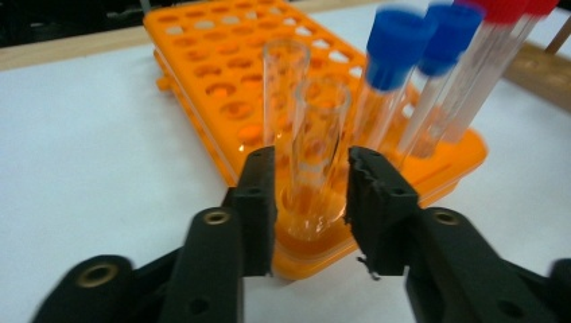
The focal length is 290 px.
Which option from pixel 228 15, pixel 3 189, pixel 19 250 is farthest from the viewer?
pixel 228 15

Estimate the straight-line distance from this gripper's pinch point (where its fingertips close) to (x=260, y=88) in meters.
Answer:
0.085

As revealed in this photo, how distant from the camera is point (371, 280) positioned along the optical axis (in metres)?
0.148

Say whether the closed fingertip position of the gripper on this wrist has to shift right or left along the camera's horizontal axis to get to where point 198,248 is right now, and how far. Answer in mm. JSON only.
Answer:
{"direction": "left", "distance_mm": 28}

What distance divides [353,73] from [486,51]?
9.7cm

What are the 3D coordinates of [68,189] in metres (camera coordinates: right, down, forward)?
(-0.134, 0.017, 0.179)

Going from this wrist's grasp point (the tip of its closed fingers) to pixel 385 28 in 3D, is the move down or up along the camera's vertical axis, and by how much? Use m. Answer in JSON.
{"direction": "up", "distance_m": 0.041}

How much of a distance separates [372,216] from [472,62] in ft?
0.239

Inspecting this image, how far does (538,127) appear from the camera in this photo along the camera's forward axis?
238 millimetres

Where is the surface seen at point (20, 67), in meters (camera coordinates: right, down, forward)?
(-0.241, -0.086, 0.264)

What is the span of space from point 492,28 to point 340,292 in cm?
12.6

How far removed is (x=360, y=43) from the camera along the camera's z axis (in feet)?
1.060

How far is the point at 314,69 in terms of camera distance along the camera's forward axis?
19.5cm

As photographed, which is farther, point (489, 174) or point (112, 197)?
point (489, 174)

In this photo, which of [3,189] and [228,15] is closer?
[3,189]

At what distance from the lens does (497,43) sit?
0.335ft

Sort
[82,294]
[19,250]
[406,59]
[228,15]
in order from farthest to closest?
[228,15]
[19,250]
[406,59]
[82,294]

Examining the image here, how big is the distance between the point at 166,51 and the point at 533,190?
10.46 inches

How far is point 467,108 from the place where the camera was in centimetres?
13.2

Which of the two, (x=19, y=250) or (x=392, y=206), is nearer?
(x=392, y=206)

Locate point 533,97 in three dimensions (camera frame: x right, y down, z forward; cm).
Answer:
(22.8, -5.9, 26.6)

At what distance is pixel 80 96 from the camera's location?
241 millimetres

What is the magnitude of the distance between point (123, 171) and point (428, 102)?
181 mm

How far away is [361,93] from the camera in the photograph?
0.275 ft

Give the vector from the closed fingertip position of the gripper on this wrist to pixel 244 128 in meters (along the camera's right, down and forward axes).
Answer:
(-0.031, -0.025, 0.037)

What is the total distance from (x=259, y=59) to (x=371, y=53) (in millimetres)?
129

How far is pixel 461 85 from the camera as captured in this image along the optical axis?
4.48 inches
